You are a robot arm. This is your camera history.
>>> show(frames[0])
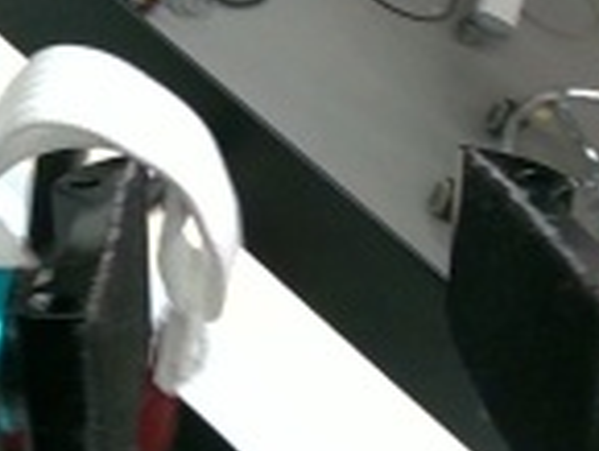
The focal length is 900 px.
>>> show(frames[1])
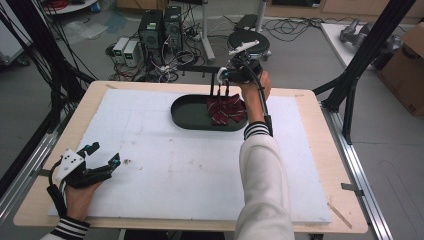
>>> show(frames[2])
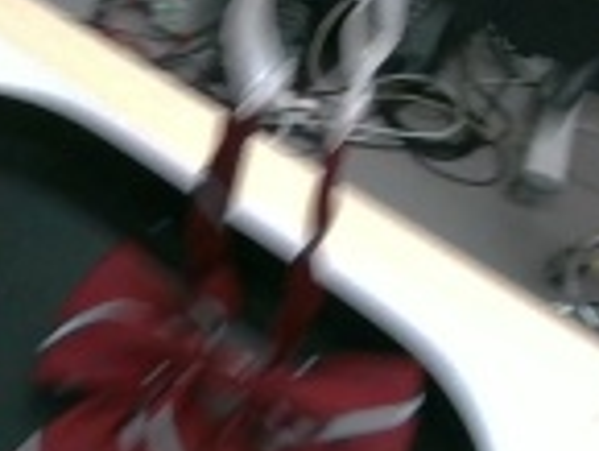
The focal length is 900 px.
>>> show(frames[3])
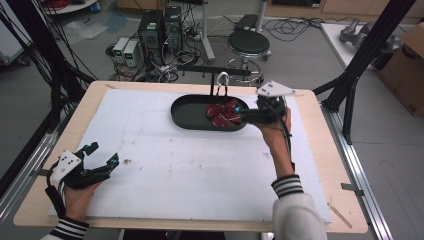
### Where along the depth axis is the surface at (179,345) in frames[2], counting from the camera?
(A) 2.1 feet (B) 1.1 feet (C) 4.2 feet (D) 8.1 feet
B

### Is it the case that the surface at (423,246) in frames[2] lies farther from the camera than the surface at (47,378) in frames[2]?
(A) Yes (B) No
A

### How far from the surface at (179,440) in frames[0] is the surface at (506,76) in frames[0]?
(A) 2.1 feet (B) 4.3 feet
B

